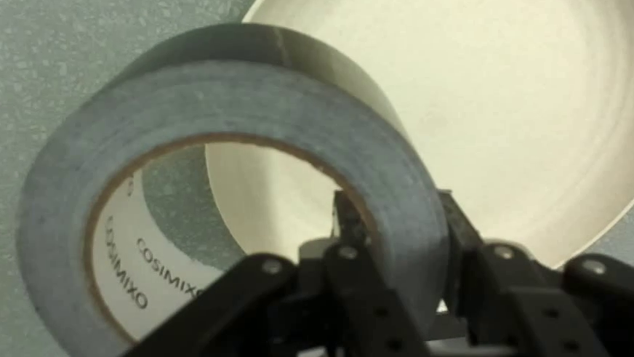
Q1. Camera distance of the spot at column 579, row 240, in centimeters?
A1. 34.3 cm.

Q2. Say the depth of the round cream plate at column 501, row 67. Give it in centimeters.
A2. 29.4 cm.

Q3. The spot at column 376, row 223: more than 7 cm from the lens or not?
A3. Yes.

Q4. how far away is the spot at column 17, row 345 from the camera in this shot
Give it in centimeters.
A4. 36.9 cm.

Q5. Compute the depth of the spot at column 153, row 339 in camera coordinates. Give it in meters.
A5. 0.096 m.

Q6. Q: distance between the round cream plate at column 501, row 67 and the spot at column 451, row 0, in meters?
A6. 0.051 m.

